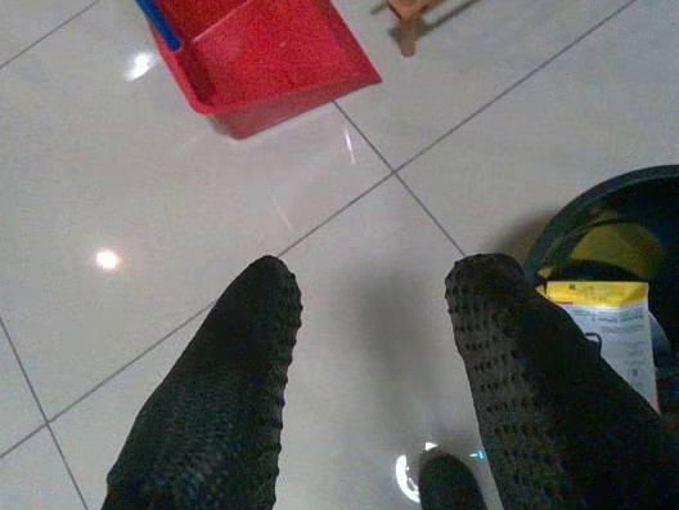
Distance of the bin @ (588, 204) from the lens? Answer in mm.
396 mm
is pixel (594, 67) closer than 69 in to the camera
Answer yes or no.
yes
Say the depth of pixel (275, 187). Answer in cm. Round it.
73 cm
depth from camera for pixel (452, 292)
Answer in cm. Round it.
10 cm
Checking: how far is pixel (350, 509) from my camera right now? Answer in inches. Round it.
24 in
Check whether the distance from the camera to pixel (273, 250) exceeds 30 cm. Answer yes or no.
yes
